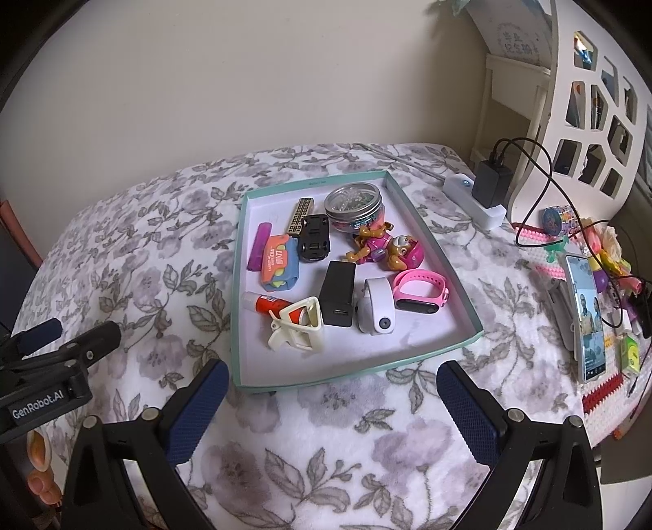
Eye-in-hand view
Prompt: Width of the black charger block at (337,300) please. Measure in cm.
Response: Approximately 3.0 centimetres.

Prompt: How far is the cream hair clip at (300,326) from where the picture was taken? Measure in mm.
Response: The cream hair clip at (300,326) sits about 191 millimetres away.

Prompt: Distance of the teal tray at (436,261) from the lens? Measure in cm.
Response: Around 27.3 centimetres.

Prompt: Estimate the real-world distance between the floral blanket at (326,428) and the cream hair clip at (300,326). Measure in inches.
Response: I'd say 3.6 inches.

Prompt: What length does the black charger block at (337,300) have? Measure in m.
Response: It comes to about 0.062 metres.

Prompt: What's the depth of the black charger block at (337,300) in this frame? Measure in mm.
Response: I'd estimate 214 millimetres.

